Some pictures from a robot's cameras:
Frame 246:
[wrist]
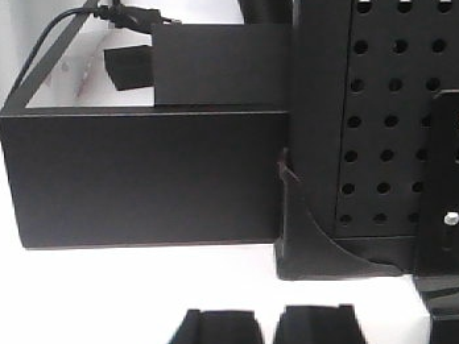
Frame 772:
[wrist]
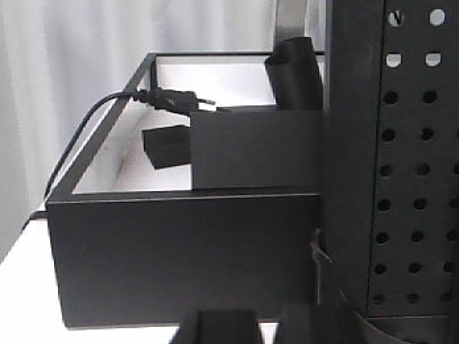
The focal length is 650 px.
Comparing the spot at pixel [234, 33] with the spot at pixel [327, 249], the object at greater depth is the spot at pixel [234, 33].
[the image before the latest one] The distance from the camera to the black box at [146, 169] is twelve inches.
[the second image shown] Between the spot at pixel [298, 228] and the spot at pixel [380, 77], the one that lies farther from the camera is the spot at pixel [298, 228].
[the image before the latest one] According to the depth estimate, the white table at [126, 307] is twelve inches from the camera.
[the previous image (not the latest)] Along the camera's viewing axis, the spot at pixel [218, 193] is thirteen inches out.
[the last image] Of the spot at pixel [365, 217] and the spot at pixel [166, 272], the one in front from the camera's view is the spot at pixel [365, 217].
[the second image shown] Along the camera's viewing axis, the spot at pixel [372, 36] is ten inches out.
